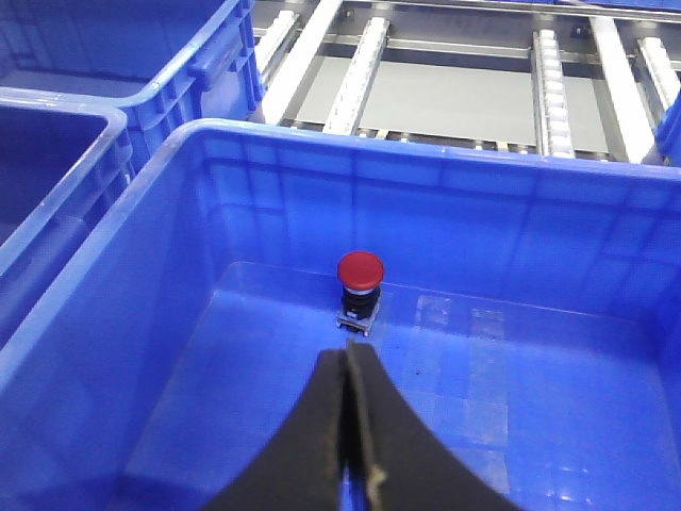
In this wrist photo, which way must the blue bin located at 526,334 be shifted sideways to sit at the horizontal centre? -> left
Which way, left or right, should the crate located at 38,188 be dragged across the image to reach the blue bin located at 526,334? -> right
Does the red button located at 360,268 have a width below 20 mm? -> no
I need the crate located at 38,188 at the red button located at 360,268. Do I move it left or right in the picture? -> right
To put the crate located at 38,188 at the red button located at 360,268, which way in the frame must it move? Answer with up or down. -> down
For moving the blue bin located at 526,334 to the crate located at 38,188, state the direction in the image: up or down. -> up
